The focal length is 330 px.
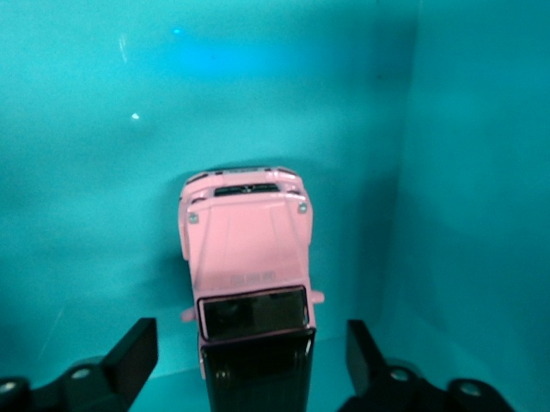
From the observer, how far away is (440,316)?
161 millimetres

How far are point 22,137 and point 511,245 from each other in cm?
18.5

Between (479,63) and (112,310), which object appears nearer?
(479,63)

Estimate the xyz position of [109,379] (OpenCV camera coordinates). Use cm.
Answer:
(-5.7, 5.9, 11.2)

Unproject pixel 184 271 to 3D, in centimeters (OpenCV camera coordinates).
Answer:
(-4.8, 3.4, 17.4)

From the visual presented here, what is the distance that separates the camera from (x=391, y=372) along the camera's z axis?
4.22 inches

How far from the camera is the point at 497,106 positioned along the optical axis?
112 millimetres

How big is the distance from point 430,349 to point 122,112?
18.6 cm

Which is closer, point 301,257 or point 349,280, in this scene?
point 301,257

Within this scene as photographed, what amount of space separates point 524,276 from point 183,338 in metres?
0.172

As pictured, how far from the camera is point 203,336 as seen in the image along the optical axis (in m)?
0.135

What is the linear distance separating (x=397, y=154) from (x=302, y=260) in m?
0.073

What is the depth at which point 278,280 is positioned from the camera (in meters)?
0.141

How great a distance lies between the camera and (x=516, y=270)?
116 mm

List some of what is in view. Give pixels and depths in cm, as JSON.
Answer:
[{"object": "pink jeep toy", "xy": [247, 257], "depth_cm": 13.9}]

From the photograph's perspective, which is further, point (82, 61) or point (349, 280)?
point (349, 280)

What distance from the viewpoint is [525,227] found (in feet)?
0.359

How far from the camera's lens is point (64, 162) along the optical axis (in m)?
0.133
